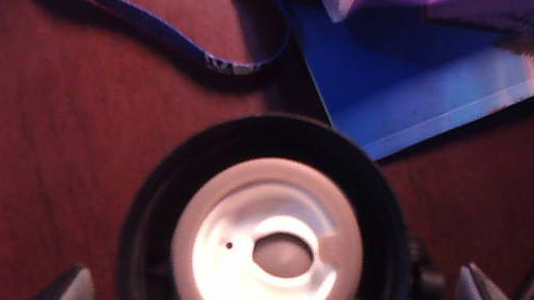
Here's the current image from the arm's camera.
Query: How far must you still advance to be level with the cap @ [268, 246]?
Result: approximately 0.9 centimetres
